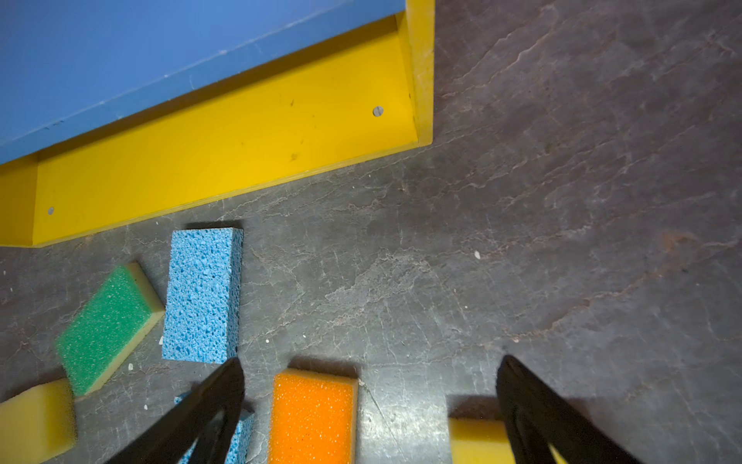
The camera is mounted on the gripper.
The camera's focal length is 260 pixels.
Which vertical edge of the frame is the closest one to the bright green sponge at (125, 310), left or right? -> left
Reading this image like a line of English text, which would you reach first, the orange sponge at (313, 421) or the bright green sponge at (125, 310)? -> the bright green sponge
Slicing the image top to bottom at a point between the orange sponge at (313, 421) and the yellow sponge at (480, 443), would the orange sponge at (313, 421) be in the right or left half? -> left
Which is safer from a crop that removes the bottom part of the photo, the bright green sponge at (125, 310) or the orange sponge at (313, 421)? -> the bright green sponge
If a flash went off at the camera, which object would its light reach first, the yellow sponge at (480, 443) or the bright green sponge at (125, 310)? -> the yellow sponge
